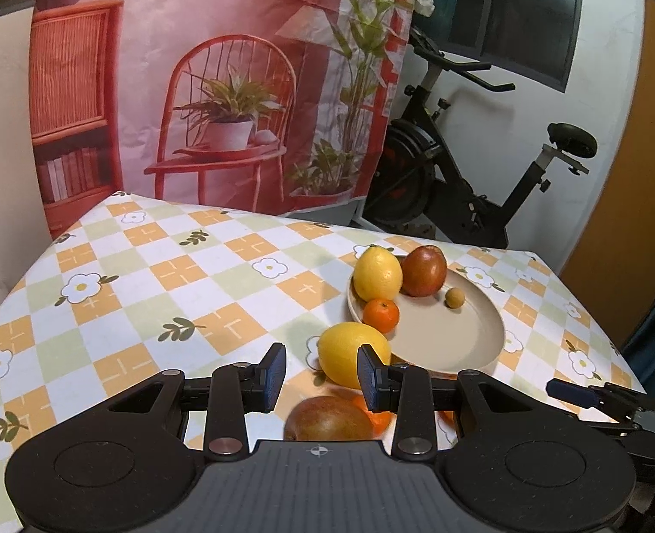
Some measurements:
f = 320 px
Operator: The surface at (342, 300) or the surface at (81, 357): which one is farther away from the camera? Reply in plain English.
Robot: Ranking the surface at (342, 300) and the surface at (81, 357) by depth, the farther comes out as the surface at (342, 300).
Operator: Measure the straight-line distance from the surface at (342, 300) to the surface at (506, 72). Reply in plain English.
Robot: Taking depth into account, the surface at (342, 300) and the surface at (506, 72) are 144.0 cm apart.
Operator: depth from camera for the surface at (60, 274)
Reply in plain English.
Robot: From where the picture was taken, the surface at (60, 274) is about 29.8 cm away.
